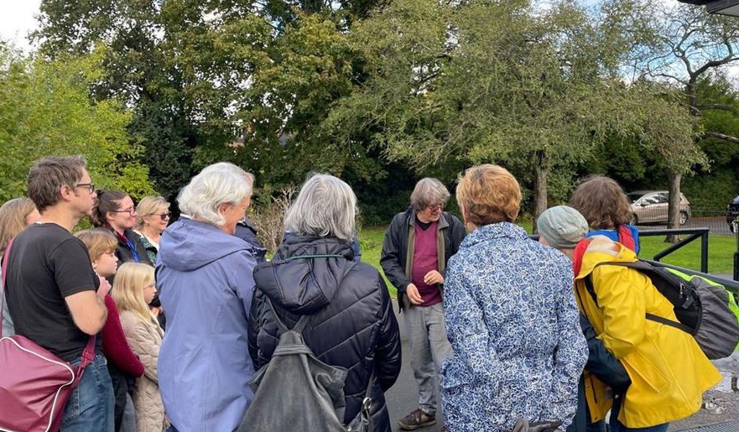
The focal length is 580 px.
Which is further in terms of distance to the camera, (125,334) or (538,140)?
(538,140)

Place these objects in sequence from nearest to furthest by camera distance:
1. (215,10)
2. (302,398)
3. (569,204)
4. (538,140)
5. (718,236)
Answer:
(302,398), (569,204), (538,140), (718,236), (215,10)

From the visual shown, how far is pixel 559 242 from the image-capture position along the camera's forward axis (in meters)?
2.79

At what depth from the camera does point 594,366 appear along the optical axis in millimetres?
2607

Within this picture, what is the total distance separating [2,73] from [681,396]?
31.5 ft

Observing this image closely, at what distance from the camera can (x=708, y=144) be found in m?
30.1

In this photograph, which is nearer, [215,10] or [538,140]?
[538,140]

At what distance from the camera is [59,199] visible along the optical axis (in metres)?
2.65

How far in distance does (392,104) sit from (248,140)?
33.3 ft

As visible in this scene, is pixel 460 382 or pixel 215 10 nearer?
pixel 460 382

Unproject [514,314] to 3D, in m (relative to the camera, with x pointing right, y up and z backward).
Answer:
(0.55, -0.37, -2.19)

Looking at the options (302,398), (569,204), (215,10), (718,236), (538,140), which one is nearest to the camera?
(302,398)

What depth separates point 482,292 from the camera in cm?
221

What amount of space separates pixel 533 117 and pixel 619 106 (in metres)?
2.12

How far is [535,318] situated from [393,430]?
2442 millimetres

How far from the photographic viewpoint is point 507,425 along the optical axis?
223cm

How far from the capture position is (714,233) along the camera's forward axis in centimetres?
2054

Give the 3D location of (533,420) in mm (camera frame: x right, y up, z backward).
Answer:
(628, -785, -2232)

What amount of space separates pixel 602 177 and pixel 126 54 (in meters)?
28.2

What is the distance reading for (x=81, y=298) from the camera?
2469 millimetres

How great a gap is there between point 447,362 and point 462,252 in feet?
1.49

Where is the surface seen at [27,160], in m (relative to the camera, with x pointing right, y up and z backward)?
(-4.95, 0.80, -8.43)

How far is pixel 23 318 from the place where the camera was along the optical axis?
8.31 feet
